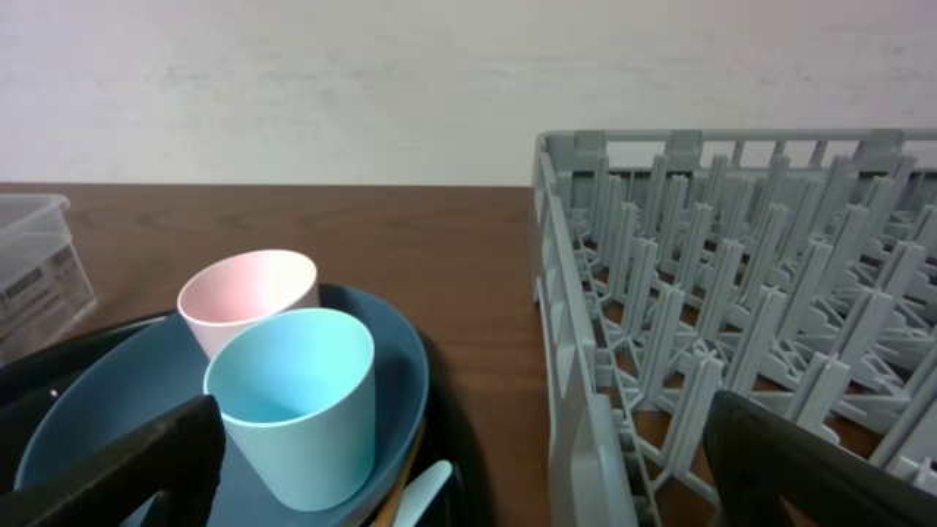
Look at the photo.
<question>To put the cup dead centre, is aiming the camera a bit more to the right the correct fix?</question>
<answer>no</answer>
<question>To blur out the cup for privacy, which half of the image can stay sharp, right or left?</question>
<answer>right</answer>
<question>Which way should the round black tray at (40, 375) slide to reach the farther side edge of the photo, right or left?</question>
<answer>right</answer>
